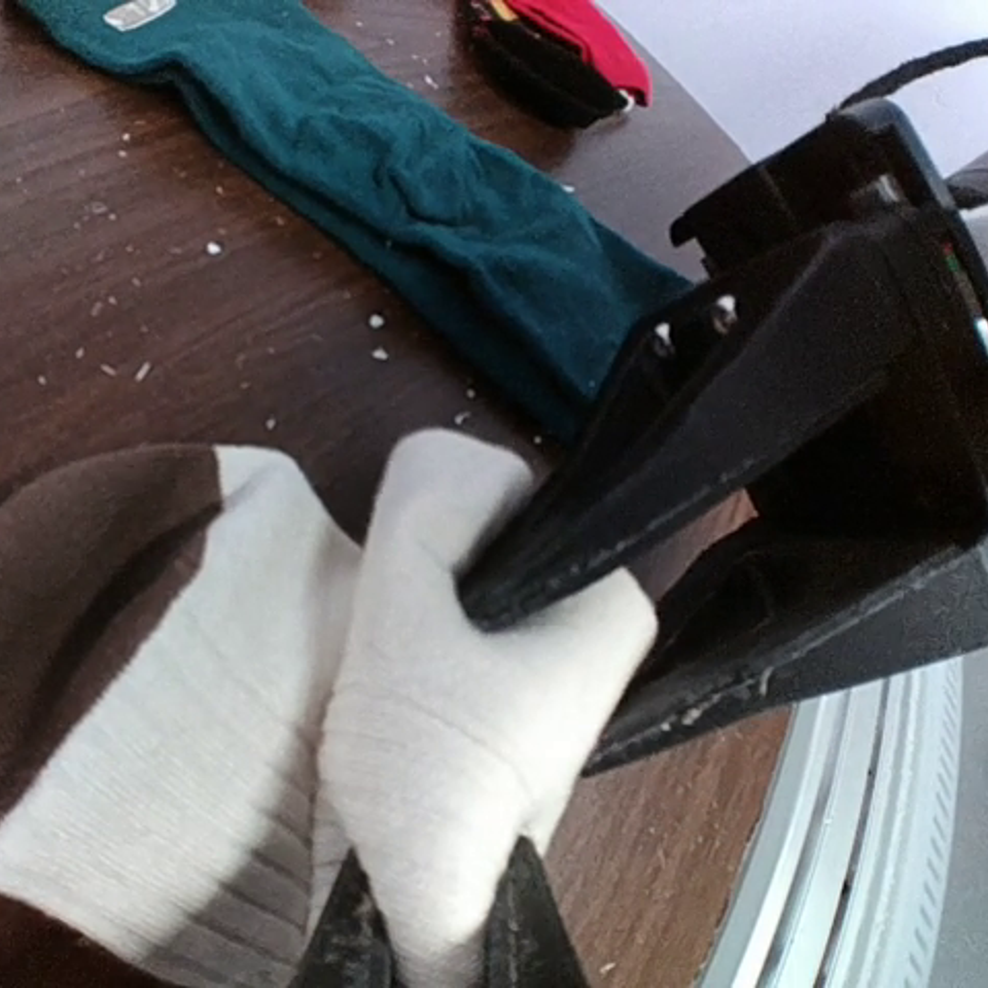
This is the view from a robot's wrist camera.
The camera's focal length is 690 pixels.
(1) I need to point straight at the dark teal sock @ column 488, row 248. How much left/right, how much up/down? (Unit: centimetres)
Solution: right: 1.2 cm; up: 7.8 cm
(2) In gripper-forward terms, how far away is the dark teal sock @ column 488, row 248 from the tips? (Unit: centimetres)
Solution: roughly 12.1 cm
